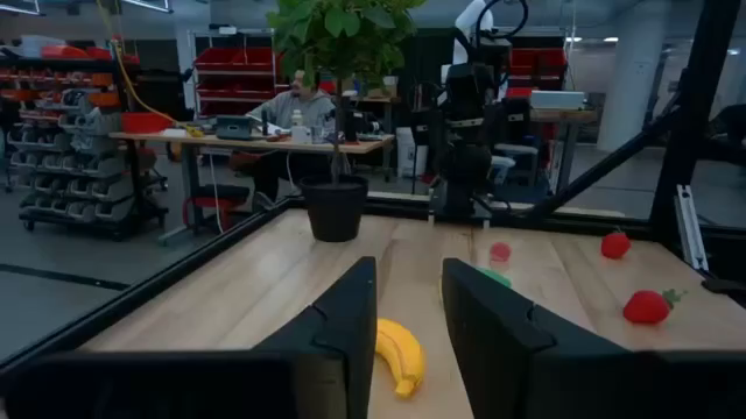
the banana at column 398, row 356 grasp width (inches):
1.4
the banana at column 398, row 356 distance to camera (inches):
13.3
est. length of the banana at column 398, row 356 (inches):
3.0
